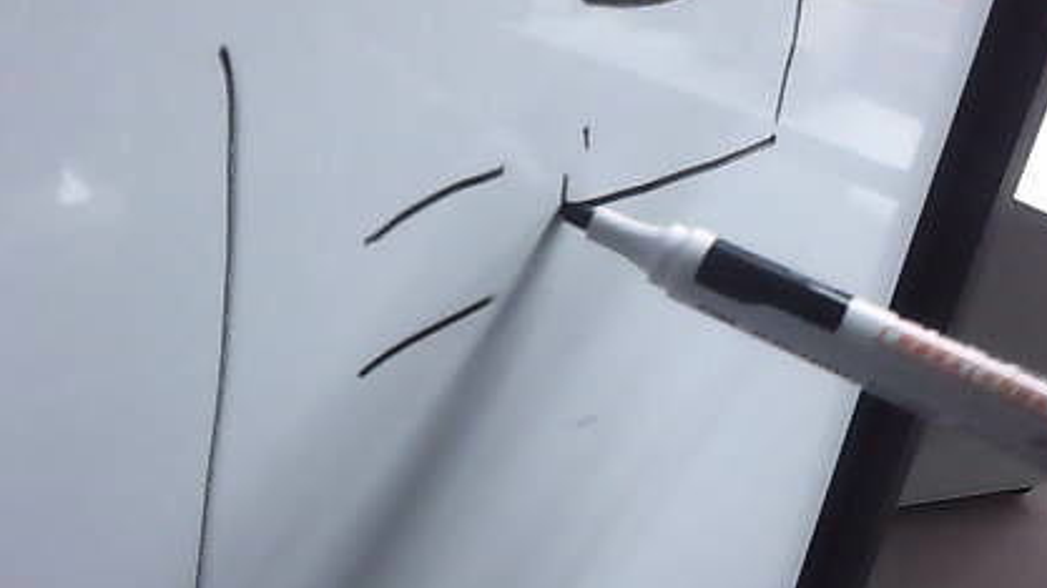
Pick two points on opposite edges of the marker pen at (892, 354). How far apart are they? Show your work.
Actual size ≈ 1.4 cm
Edge pixels: (876, 392), (906, 323)
Size in the image = √((906 - 876)² + (392 - 323)²) = 75 px
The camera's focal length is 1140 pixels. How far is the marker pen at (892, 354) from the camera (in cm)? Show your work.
Distance from the camera = focal length · actual size / size in the image = 1140 · 1.4 / 75 = 21.3 cm
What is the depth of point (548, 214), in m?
0.228
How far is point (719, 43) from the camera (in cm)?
24.5
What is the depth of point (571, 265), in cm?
24.2
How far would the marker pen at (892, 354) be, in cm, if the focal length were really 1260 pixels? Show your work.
Distance from the camera = focal length · actual size / size in the image = 1260 · 1.4 / 75 = 23.5 cm
